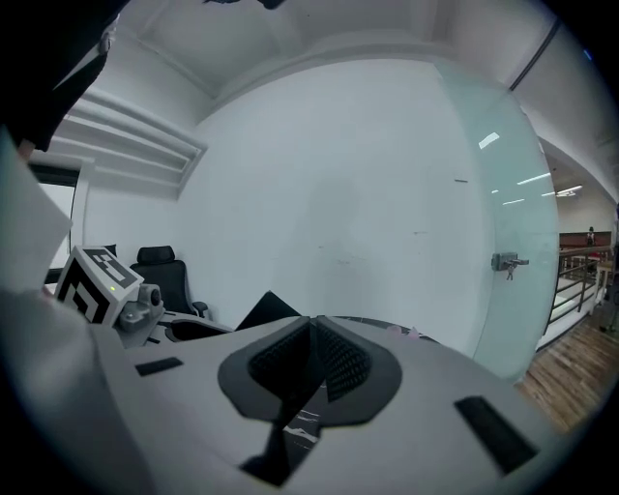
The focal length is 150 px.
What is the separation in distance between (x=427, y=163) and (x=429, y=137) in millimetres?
176

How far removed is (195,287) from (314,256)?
3.739ft

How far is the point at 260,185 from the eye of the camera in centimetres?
84.6

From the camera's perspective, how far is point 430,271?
60.2 cm

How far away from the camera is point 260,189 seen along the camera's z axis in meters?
0.85

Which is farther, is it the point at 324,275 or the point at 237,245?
the point at 237,245

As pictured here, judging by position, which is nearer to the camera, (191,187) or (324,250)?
(324,250)

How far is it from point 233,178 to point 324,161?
0.65 m

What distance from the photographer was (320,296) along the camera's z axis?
758mm

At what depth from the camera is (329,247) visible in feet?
2.44

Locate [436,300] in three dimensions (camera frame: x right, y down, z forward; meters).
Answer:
(0.624, 0.271, 0.590)

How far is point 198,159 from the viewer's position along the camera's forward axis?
1.05 metres

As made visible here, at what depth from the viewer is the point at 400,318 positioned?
0.64 metres

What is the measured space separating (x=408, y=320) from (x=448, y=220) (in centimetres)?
54.1

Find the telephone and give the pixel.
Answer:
(263,312)

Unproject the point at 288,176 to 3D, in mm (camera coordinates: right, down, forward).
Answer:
(-143, -408, 792)

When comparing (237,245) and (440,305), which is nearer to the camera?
(440,305)

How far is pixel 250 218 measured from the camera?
0.87 m
